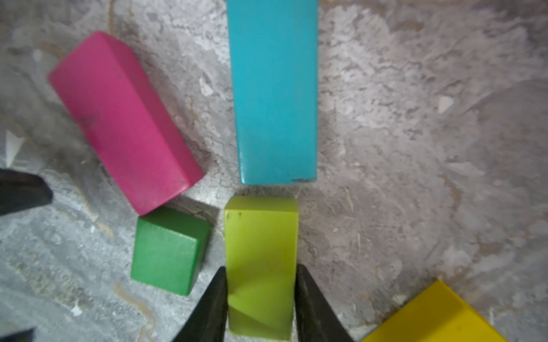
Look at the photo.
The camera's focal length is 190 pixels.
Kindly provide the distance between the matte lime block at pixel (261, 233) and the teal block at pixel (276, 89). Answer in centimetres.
5
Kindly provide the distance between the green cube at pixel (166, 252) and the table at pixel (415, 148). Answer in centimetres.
11
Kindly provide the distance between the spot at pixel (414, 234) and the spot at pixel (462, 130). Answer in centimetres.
4
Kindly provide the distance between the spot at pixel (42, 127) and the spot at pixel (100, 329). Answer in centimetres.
11
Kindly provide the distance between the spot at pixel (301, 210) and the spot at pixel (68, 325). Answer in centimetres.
16
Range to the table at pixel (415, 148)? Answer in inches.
3
